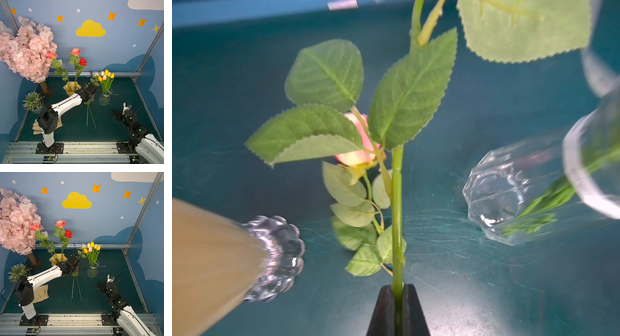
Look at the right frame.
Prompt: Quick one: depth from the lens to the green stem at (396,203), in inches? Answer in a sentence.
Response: Seen from the camera, the green stem at (396,203) lies at a depth of 3.5 inches.

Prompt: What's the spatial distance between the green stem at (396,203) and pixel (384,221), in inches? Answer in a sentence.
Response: The estimated distance from pixel (384,221) to the green stem at (396,203) is 6.3 inches.

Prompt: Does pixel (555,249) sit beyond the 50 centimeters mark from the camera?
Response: nope

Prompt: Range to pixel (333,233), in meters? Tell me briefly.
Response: The z-distance from the camera to pixel (333,233) is 0.236 meters.

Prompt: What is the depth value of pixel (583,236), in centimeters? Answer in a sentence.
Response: Relative to the camera, pixel (583,236) sits at a depth of 25.0 centimeters.

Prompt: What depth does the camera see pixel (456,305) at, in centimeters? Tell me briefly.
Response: Pixel (456,305) has a depth from the camera of 22.2 centimeters.

